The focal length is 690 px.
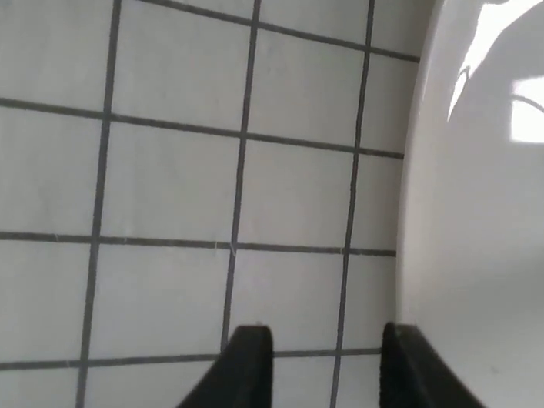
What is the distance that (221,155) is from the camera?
0.240 meters

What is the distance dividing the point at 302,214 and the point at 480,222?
8.2 cm

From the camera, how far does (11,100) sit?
209mm

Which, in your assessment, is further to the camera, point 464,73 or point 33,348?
point 464,73

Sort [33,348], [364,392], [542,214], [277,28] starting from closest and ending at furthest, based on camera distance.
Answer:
[33,348] < [277,28] < [364,392] < [542,214]

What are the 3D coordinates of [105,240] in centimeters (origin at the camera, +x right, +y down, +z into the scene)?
(-5.3, 1.2, 22.4)

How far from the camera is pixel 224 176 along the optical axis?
9.47 inches

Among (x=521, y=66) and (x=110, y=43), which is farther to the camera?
(x=521, y=66)

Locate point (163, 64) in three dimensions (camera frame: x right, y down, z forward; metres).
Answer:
(-0.035, -0.046, 0.229)

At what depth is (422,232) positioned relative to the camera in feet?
0.892

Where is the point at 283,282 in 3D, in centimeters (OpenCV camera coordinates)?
(0.4, 2.8, 25.3)

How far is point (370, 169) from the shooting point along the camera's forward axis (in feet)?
0.875

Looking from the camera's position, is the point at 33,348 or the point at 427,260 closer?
the point at 33,348

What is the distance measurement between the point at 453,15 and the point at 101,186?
0.147 meters

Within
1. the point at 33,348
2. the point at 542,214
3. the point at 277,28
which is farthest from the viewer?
the point at 542,214

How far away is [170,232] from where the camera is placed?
0.765ft

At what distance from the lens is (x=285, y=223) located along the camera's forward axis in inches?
9.92

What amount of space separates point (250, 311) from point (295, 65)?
0.090m

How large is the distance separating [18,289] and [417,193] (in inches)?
5.75

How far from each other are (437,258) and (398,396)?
18.5 centimetres

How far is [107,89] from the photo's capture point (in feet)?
0.726

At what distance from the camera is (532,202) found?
29.9cm

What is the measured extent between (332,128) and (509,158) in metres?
0.085
